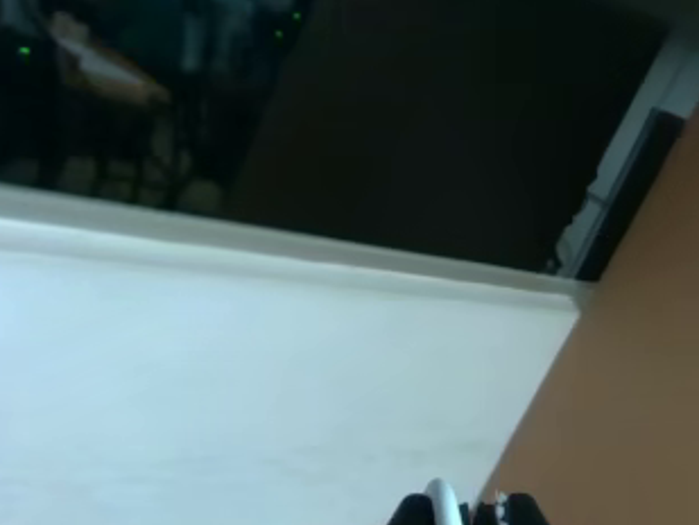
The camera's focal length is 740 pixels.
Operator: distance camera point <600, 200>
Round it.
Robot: Roughly 102 cm.
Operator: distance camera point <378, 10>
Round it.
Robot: Roughly 67 cm.
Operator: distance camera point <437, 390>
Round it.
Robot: Roughly 91 cm.
